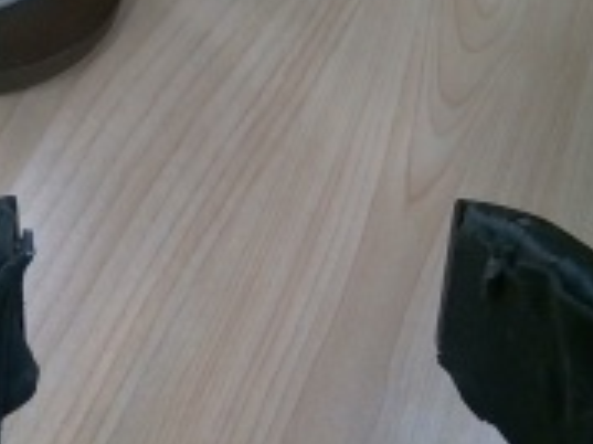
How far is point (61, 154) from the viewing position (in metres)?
0.204

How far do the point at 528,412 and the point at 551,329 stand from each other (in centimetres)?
1.2

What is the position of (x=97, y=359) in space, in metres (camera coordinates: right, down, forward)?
(-0.052, 0.036, 0.183)

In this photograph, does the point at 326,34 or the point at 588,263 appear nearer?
the point at 588,263

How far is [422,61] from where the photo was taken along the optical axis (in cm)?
27.6

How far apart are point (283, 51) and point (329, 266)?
3.16 inches

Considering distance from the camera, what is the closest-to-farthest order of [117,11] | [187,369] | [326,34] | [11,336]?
[11,336] < [187,369] < [117,11] < [326,34]

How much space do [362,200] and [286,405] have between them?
0.073m

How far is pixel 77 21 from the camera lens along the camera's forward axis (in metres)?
0.214

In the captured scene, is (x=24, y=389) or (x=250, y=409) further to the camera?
(x=250, y=409)

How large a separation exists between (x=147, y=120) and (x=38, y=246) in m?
0.055

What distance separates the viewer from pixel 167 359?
0.190 metres

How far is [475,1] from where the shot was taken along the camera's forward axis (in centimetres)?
30.1

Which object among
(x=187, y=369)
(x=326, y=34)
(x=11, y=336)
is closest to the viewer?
(x=11, y=336)

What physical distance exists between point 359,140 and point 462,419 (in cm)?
9.3

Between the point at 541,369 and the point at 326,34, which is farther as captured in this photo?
the point at 326,34

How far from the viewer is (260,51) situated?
0.250m

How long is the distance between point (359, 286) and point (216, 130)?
0.214ft

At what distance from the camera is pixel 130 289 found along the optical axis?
0.194 meters

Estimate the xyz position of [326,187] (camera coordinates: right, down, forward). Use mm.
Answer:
(8, -11, 235)

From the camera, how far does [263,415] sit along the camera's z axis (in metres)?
0.194

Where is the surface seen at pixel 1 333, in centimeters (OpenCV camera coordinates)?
(-3.8, 1.5, 8.9)

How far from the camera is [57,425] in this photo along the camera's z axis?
0.562 ft
